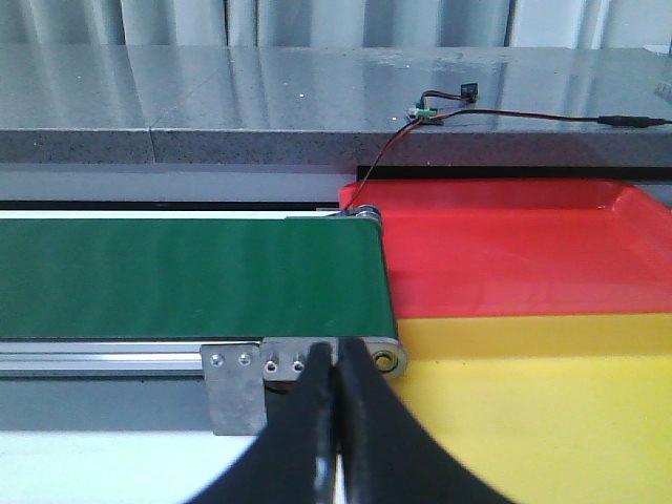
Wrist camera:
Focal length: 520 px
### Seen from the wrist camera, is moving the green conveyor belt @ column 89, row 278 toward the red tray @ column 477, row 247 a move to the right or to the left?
right

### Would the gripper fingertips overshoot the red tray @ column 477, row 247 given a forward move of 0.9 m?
Yes.

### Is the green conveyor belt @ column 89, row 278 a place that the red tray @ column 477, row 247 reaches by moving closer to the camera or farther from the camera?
closer

